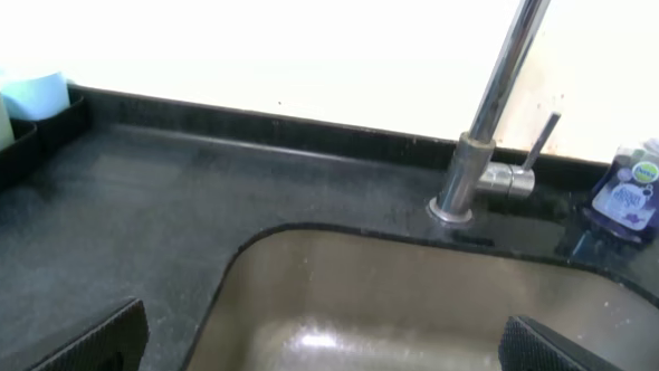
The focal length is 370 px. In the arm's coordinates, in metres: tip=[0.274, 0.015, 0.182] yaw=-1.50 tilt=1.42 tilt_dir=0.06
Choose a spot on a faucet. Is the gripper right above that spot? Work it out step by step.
Faucet: pixel (484, 127)
Where the gripper would land: below the image
Offset right in the image ≈ 0.161 m
Offset up in the image ≈ 0.279 m
Image right, in the arm's axes = (cos(yaw), sin(yaw)) = (cos(-1.50), sin(-1.50)) = (0.071, -0.997)
Image up, in the arm's axes = (-sin(yaw), cos(yaw)) = (0.997, 0.071)
Move = offset right × image right + offset up × image up = 0.161 × (0.071, -0.997) + 0.279 × (0.997, 0.071) = (0.290, -0.141) m
Target = tip + move = (0.274, 0.015) + (0.290, -0.141) = (0.564, -0.126) m
Length of the move = √(0.290² + (-0.141)²) = 0.322 m
Lined up (within 0.02 m)? 0.322 ≥ 0.02, so no
